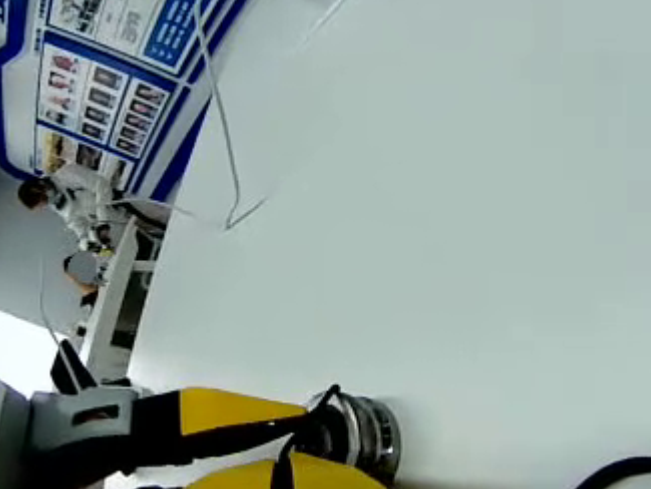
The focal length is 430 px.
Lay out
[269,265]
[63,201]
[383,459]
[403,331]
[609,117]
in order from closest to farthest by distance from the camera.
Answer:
[609,117] < [383,459] < [403,331] < [269,265] < [63,201]

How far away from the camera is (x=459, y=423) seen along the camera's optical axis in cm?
11.5

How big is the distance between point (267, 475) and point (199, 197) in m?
0.532

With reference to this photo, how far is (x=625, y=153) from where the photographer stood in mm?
97

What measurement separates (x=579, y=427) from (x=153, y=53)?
290.2cm

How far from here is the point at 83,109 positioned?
2825 mm

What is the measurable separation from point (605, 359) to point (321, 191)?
0.638 ft

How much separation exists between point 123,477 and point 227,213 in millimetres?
351

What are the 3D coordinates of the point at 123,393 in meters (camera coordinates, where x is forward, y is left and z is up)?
(0.152, 0.082, -0.061)

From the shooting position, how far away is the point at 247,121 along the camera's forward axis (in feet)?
1.665

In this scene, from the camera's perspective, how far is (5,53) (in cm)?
222.5

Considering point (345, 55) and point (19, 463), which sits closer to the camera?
point (19, 463)

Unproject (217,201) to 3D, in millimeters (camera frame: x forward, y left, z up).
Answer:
(474, 124, 50)

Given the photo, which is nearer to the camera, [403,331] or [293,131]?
[403,331]

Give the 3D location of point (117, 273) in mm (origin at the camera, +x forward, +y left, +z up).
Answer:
(1856, 996, -136)

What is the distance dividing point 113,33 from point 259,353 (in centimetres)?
276.2

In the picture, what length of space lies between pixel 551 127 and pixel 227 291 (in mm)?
270

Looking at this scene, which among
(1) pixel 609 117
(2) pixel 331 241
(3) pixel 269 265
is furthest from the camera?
(3) pixel 269 265

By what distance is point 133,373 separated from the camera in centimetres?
56.5

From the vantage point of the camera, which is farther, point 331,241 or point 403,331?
point 331,241

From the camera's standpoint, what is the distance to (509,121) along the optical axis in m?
0.142

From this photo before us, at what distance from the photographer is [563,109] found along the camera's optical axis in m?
0.121

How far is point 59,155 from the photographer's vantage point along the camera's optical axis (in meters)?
3.303
